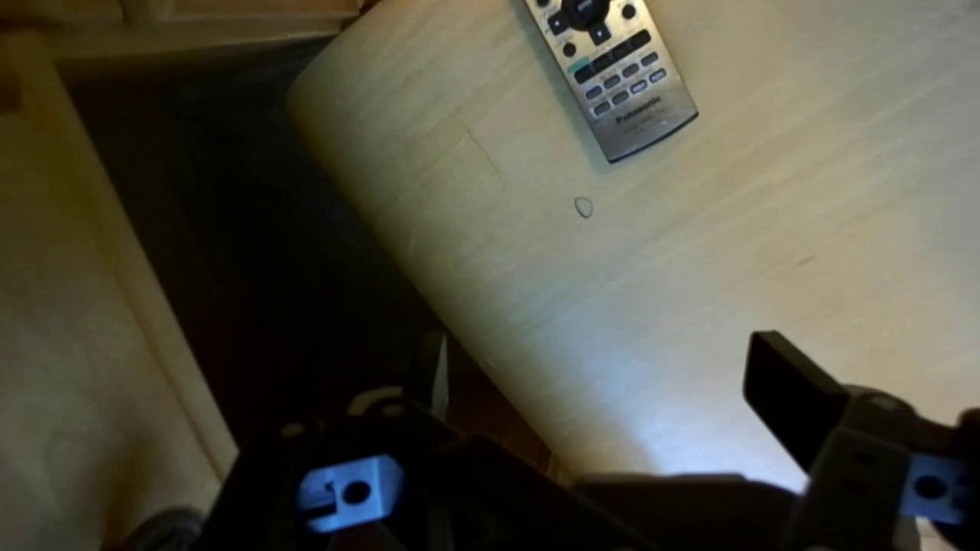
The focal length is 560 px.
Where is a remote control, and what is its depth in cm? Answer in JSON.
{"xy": [600, 33], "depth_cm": 28.1}
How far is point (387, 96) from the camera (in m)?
0.331
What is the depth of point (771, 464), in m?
0.381
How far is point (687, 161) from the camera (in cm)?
30.2
